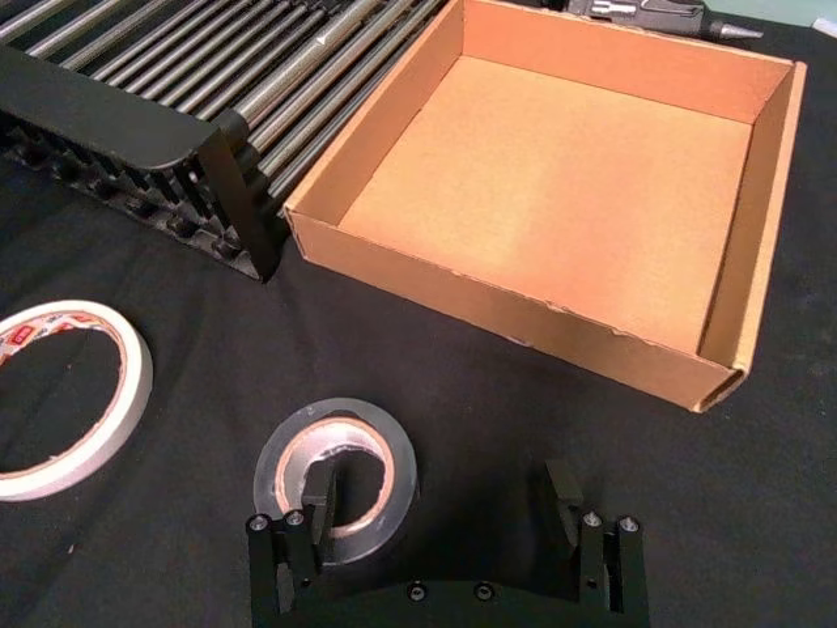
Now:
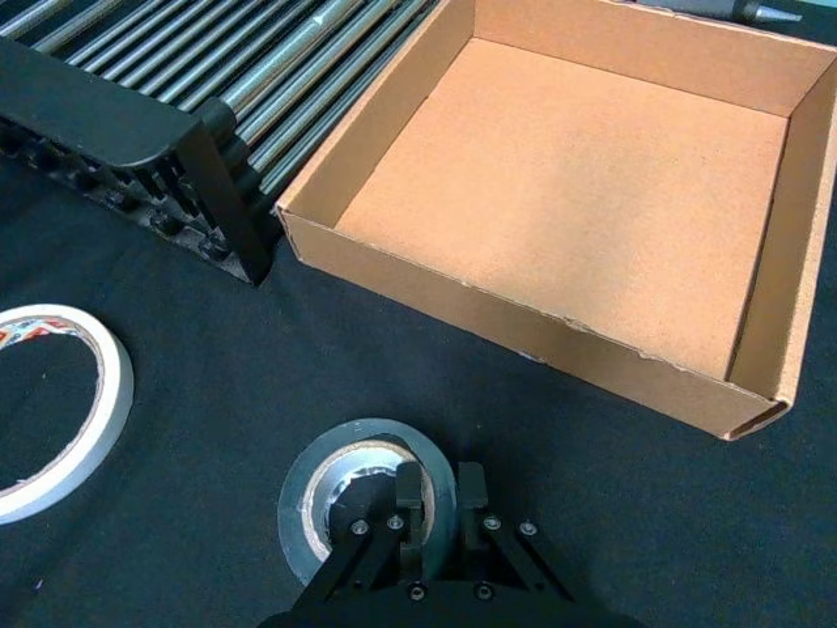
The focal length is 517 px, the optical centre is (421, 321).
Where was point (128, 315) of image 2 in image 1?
[146, 310]
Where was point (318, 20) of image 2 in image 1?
[321, 40]
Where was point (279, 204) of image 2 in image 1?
[286, 205]
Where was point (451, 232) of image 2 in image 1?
[444, 231]
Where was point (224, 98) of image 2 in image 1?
[238, 109]
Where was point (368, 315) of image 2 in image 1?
[368, 307]
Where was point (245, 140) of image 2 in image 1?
[256, 147]
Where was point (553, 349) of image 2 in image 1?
[537, 332]
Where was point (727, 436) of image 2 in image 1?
[697, 408]
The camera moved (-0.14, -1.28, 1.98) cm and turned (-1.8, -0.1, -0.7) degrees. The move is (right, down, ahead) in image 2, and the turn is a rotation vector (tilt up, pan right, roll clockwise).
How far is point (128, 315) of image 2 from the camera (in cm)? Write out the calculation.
In image 1: (146, 310)
Lens distortion: small
Without the rotation = (146, 310) rotated by (1.8, 0.1, 0.7) degrees = (147, 290)
Shift in y = 290 - 315 = -25 px
Pixels from centre = 290 - 321 = -31 px
Depth = (focal length * move down - pixels from centre * move ahead) / shift = (517 * (-1.28) - (-31) * 1.98) / (-25) = (-661.76 - (-61.38)) / (-25) = -600.38 / (-25) = 24.0 cm
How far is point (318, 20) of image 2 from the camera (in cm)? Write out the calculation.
In image 1: (321, 40)
Lens distortion: small
Without the rotation = (321, 40) rotated by (1.8, 0.1, 0.7) degrees = (324, 17)
Shift in x = 324 - 318 = 6 px, too small to triangulate
Depth by eye: about 21.3 cm
